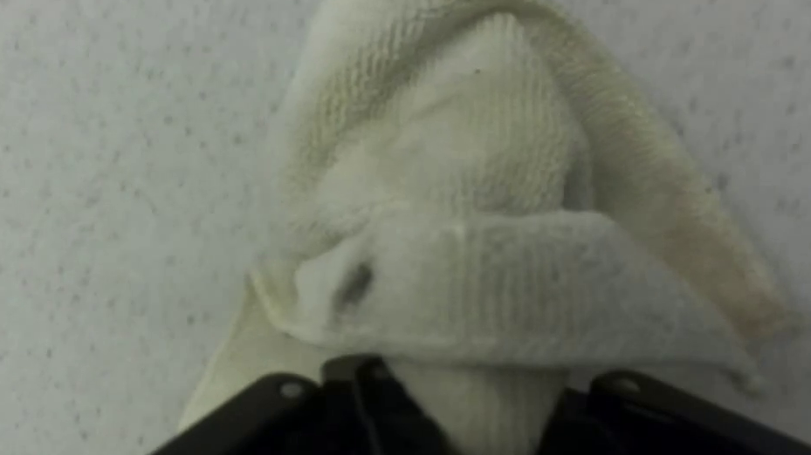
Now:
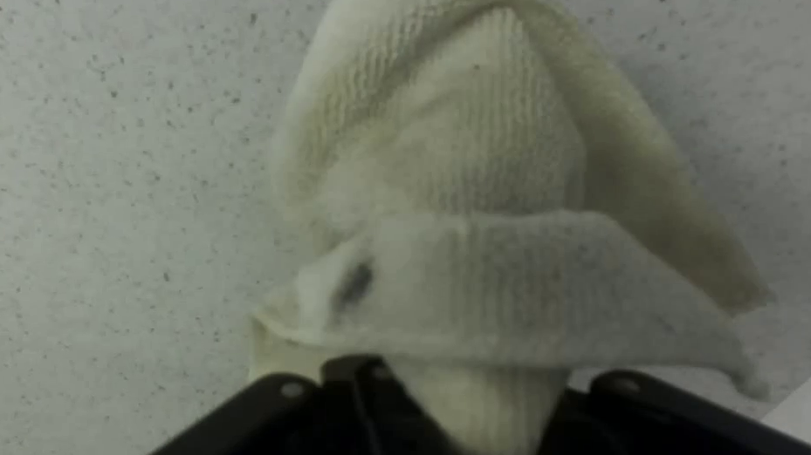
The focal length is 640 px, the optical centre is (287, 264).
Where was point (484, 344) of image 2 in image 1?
moved
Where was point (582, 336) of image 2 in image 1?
moved
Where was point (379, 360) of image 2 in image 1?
moved
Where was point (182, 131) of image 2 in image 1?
out of view
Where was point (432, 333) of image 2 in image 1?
moved
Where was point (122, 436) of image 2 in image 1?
out of view
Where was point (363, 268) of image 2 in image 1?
moved
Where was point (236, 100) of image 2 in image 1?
out of view
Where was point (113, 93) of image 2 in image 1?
[83, 437]
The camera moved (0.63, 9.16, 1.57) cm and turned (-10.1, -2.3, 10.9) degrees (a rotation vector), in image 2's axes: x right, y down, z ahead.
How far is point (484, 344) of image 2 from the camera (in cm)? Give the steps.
Same point in image 1: it moved, so can't triangulate
Depth by eye ≈ 11.9 cm
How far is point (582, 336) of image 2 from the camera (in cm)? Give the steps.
Same point in image 1: it moved, so can't triangulate
Depth by eye ≈ 12.0 cm
